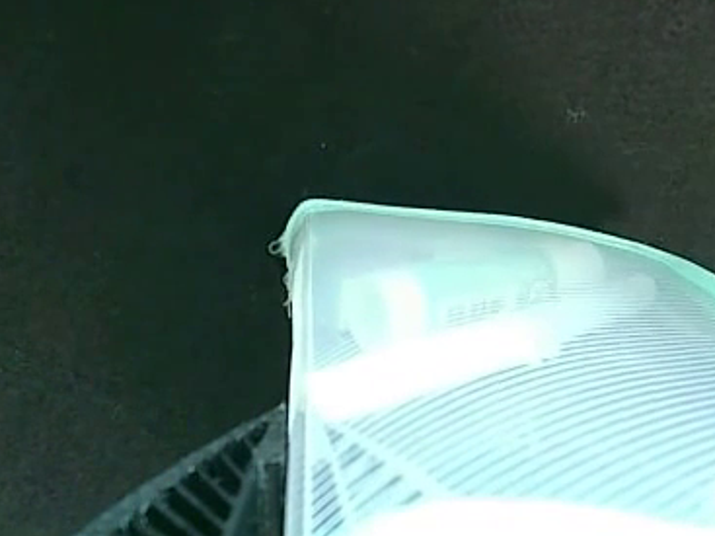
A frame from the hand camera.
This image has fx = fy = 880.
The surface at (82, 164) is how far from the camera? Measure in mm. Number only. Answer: 191
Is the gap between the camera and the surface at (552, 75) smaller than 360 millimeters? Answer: Yes.
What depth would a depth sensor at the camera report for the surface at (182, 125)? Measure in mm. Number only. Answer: 191
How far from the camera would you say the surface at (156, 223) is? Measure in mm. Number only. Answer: 195
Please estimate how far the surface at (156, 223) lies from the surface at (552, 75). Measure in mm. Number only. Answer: 92
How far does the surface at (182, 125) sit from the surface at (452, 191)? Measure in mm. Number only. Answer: 61
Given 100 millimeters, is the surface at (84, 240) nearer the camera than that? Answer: No.
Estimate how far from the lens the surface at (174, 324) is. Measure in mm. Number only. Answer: 201
